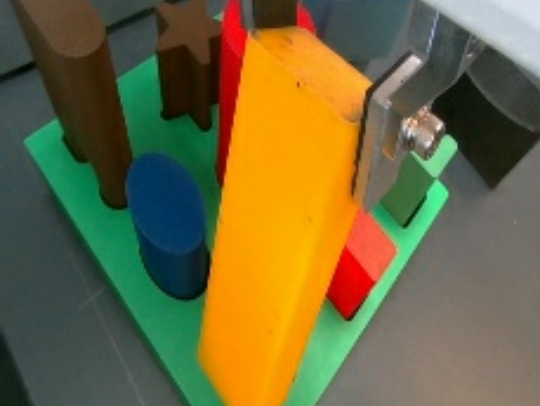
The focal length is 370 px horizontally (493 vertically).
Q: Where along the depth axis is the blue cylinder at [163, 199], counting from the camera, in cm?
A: 20.4 cm
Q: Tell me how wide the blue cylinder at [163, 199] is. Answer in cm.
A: 3.5 cm
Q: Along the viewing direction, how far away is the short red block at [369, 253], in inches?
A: 8.6 in
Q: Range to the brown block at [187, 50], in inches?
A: 10.2 in
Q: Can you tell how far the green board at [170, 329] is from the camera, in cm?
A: 23.1 cm
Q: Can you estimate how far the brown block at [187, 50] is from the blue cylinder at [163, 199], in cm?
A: 9.6 cm
